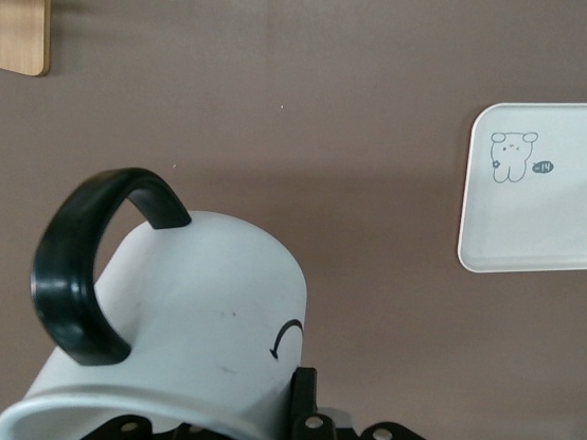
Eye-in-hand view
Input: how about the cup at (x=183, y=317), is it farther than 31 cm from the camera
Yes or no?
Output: no
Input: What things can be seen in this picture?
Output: There is a white cup with a black handle, a white tray with a cartoon drawing, the corner of a wooden item, and black gripper parts, all over a brown surface.
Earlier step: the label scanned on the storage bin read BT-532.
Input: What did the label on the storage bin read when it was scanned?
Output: The storage bin's label read BT-532.
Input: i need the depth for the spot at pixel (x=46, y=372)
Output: about 12.1 cm
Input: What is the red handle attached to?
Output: The handle is black, not red, and it is attached to a white cup.
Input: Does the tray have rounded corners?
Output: Yes, it does.
